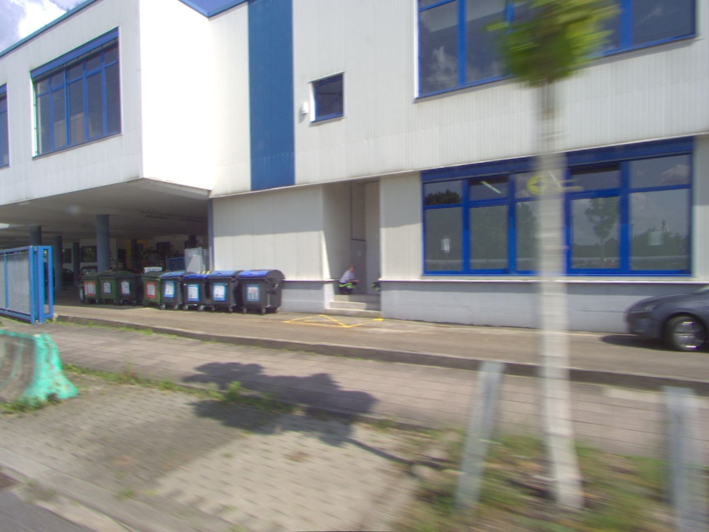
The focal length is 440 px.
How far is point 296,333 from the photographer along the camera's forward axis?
10.2 metres

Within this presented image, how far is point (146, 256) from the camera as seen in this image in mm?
41516

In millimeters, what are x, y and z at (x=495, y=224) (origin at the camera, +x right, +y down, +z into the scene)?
(3726, -1052, 11683)

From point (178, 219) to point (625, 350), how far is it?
22.7m

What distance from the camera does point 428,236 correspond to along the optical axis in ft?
41.2

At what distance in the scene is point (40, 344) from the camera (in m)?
4.98

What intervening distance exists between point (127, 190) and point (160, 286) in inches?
147

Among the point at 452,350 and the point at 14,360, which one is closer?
the point at 14,360

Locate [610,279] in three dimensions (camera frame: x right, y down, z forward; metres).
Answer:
(5.97, 0.31, 10.34)

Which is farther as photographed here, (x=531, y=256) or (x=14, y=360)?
(x=531, y=256)

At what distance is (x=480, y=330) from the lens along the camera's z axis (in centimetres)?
1106

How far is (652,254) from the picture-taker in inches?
394

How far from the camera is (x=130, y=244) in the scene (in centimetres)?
4277

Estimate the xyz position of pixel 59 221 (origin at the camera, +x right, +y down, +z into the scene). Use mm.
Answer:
(-18216, -2604, 26397)

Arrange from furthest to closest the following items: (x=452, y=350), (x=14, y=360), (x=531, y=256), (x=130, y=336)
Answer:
(x=531, y=256) > (x=130, y=336) > (x=452, y=350) > (x=14, y=360)

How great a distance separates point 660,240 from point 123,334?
11879 mm

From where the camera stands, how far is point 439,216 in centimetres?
1244

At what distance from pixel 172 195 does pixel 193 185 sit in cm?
282

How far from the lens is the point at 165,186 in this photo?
48.6 ft

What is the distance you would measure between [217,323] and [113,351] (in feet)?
14.9

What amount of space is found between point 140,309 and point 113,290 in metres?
3.18

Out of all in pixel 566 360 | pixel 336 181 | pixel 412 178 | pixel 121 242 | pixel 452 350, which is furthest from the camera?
pixel 121 242

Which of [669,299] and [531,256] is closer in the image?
[669,299]
